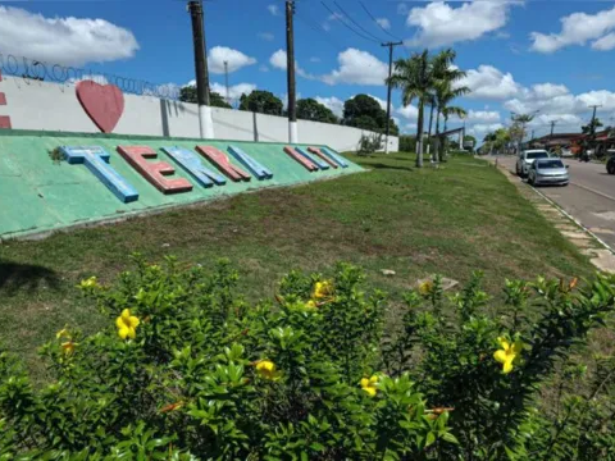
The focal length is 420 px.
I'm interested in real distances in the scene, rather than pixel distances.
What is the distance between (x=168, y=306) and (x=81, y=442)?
1.62 ft

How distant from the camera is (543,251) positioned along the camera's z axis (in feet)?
24.0

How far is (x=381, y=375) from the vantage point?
4.42 feet

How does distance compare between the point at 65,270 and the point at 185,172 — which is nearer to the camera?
the point at 65,270

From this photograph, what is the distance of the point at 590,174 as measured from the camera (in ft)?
88.0

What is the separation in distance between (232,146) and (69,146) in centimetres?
505

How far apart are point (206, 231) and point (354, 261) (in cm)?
250

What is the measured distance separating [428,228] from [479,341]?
24.3 ft

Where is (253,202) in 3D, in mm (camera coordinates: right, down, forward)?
(-1194, -607, 9133)

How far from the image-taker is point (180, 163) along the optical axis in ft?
30.7

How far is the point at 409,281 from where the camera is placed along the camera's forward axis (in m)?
5.51

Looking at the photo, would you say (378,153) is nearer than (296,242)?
No

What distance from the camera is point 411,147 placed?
54.7m

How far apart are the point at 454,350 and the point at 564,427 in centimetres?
71

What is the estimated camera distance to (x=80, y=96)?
29.8 feet

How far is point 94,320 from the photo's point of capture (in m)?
3.69

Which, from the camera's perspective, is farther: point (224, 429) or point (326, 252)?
point (326, 252)

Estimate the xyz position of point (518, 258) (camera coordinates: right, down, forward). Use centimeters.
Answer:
(348, 45, 683)

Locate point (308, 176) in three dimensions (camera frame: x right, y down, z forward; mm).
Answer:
(24, -1820, 13867)

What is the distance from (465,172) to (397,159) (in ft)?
27.3

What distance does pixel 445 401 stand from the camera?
144 centimetres

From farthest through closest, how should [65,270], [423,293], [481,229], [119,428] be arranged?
[481,229], [65,270], [423,293], [119,428]

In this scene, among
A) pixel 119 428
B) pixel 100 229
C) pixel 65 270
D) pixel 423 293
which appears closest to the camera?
pixel 119 428
